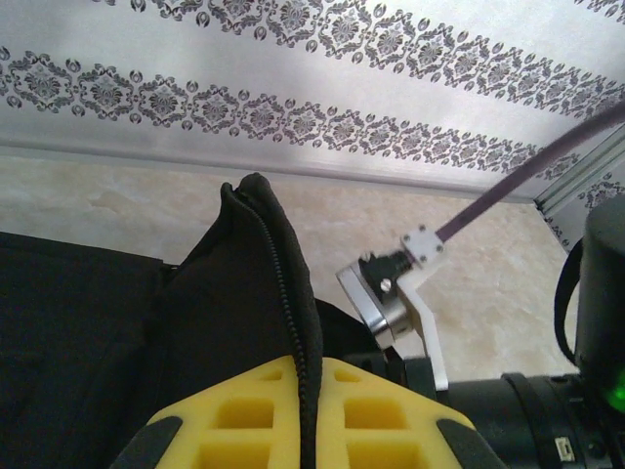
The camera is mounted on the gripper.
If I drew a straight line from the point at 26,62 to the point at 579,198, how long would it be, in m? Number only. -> 0.903
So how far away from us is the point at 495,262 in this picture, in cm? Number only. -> 60.1
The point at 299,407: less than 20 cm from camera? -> yep
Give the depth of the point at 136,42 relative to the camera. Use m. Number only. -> 0.384
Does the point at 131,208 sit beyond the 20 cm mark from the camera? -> yep
